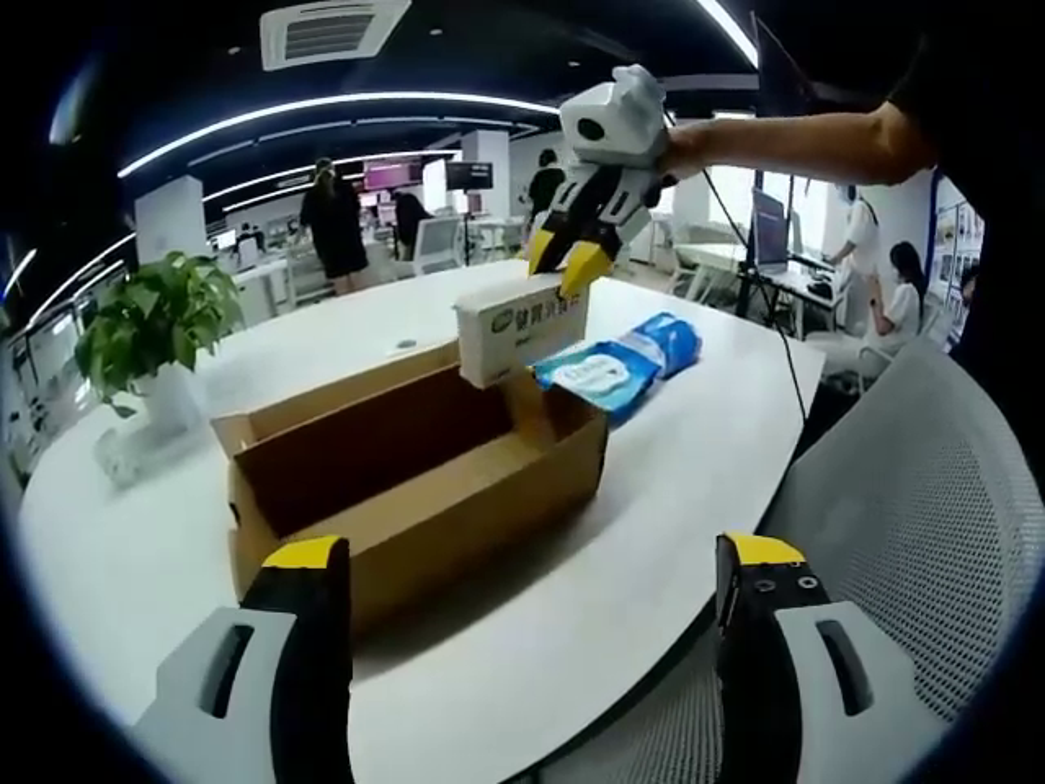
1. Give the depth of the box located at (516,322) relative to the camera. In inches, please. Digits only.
9.4
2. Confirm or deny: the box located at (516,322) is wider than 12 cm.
No
